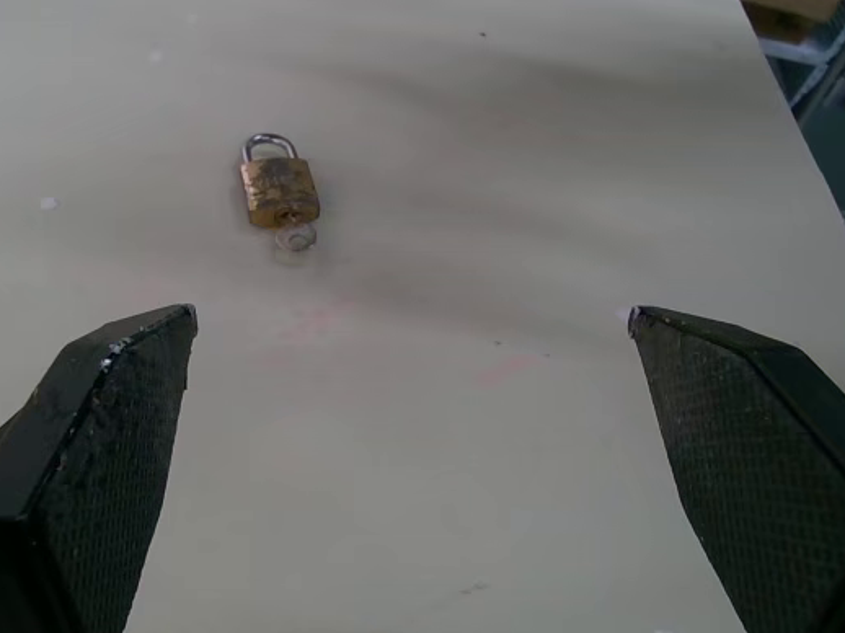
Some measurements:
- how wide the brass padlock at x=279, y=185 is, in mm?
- 22 mm wide.
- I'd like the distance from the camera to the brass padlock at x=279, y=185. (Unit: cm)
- About 20.9 cm.
